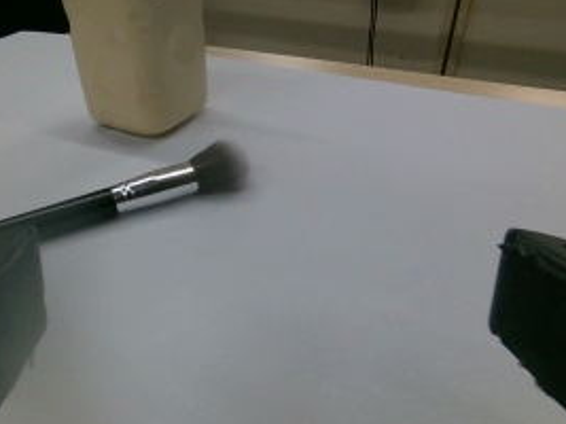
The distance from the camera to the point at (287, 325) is 20cm.
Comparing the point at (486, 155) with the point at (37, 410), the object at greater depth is the point at (486, 155).
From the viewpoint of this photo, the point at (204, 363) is 19cm away.
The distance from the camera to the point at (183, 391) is 18cm.
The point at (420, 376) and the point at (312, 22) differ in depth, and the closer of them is the point at (420, 376).
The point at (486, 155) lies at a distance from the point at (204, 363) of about 24cm.
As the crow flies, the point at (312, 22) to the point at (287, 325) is 150cm.
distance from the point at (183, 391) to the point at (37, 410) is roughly 6cm
